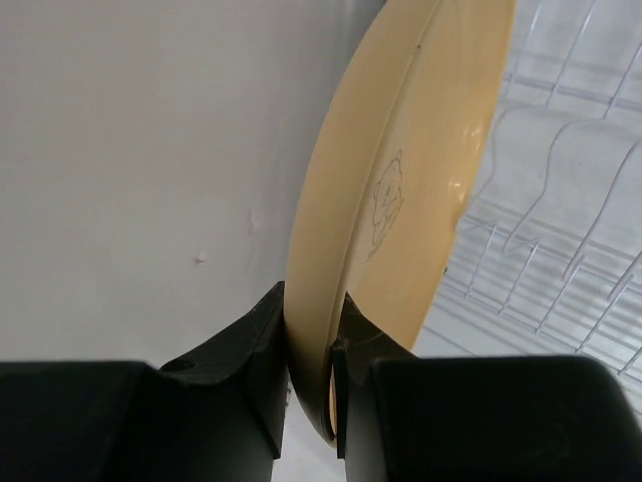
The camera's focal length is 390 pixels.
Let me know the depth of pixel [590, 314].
About 0.301 m.
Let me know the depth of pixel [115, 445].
About 0.032 m.
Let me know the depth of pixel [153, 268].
About 0.266 m.
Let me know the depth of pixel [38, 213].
About 0.189 m.
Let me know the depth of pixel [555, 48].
About 0.261 m.
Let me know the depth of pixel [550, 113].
About 0.275 m.
